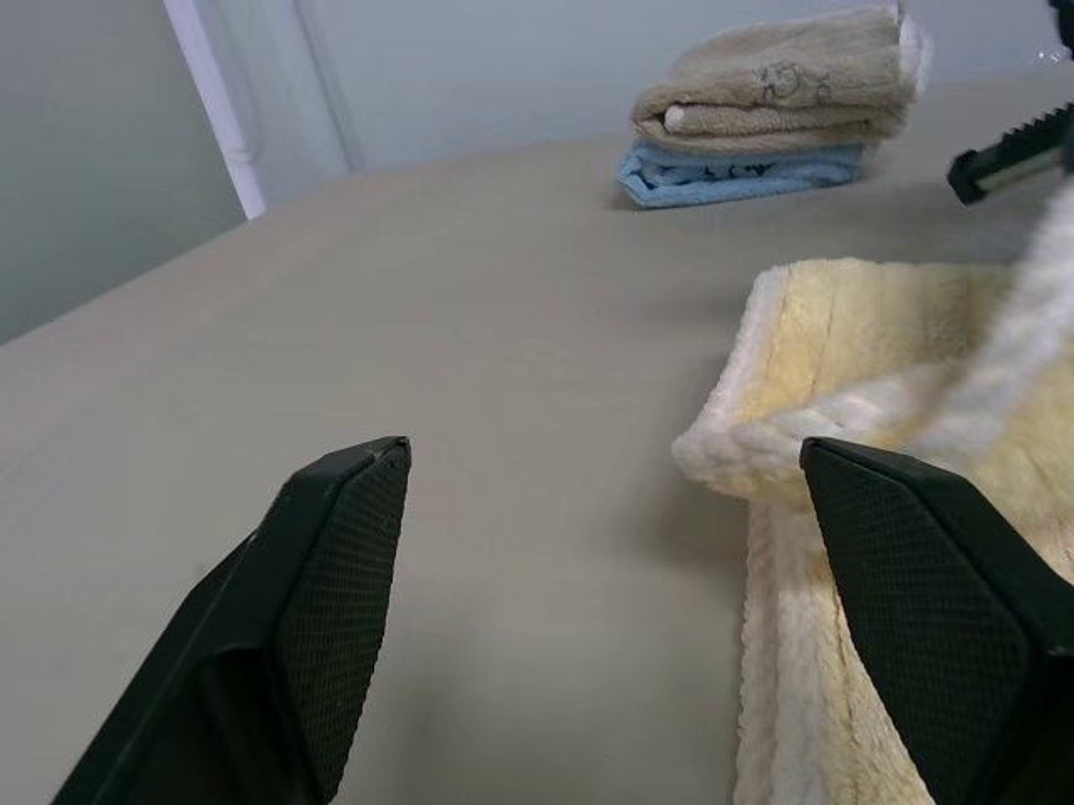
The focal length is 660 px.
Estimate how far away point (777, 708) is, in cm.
12.6
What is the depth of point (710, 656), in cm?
14.1
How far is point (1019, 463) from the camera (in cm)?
12.5
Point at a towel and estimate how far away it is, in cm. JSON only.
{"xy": [658, 176], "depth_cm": 41.6}
